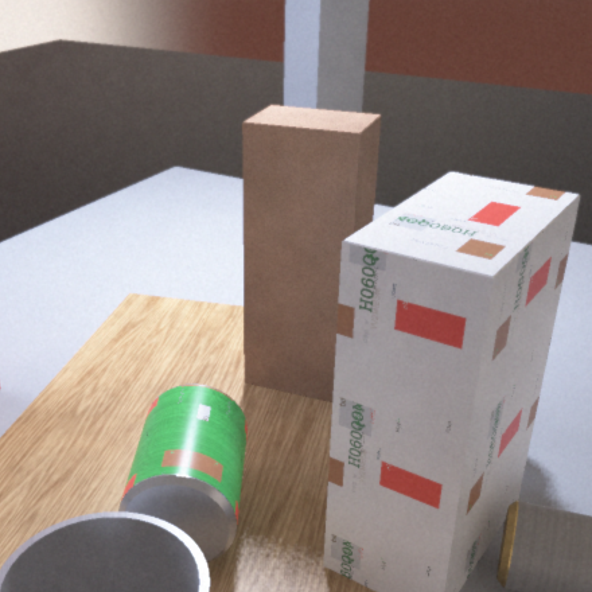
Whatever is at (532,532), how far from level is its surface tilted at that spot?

about 29°

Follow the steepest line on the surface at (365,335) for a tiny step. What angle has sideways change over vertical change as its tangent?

about 0°

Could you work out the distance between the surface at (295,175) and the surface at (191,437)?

about 216 millimetres

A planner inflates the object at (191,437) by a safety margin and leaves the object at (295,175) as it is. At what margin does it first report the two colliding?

about 108 millimetres

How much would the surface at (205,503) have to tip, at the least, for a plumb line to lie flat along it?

about 0°

